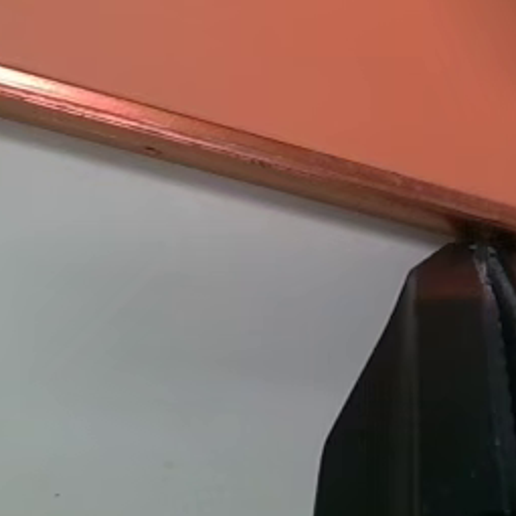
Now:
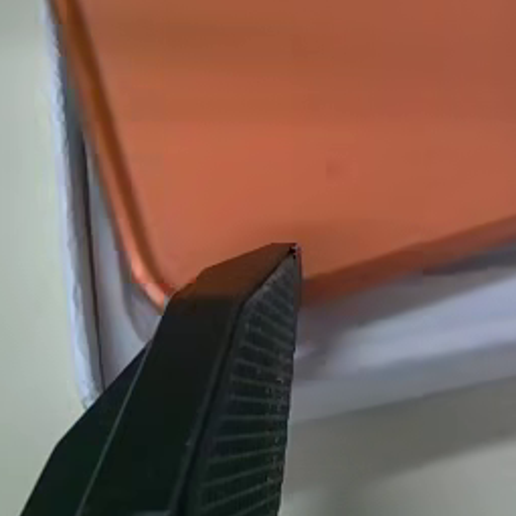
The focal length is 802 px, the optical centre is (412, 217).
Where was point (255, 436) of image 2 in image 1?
on the gripper
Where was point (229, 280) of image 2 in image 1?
on the gripper
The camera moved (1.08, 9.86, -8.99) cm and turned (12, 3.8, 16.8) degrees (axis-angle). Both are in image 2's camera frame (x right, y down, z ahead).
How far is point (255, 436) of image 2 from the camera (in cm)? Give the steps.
Match in image 1: it moves with the camera, so can't triangulate
Depth ~ 7.4 cm
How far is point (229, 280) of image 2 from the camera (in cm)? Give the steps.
Match in image 1: it moves with the camera, so can't triangulate
Depth ~ 8.8 cm
